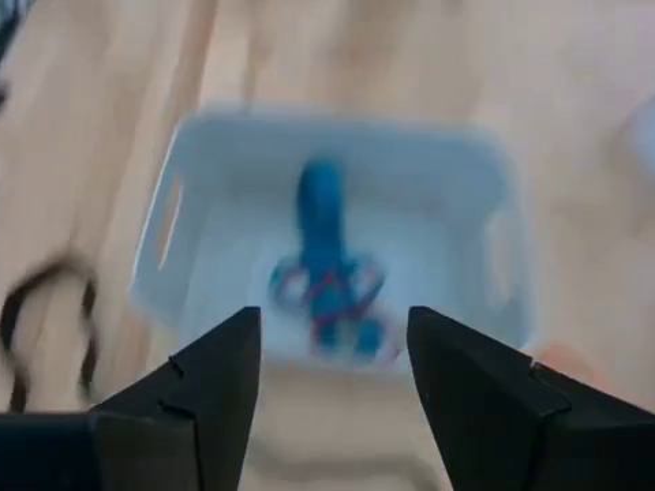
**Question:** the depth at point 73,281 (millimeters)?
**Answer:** Somewhere near 278 mm.

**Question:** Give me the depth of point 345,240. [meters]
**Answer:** Close to 0.308 m.

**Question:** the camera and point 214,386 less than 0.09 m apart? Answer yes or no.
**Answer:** yes

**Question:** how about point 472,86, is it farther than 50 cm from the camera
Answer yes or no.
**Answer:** no

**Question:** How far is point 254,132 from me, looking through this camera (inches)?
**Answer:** I'd estimate 10.7 in.

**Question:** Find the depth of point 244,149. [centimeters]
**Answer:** Somewhere near 28.3 cm.

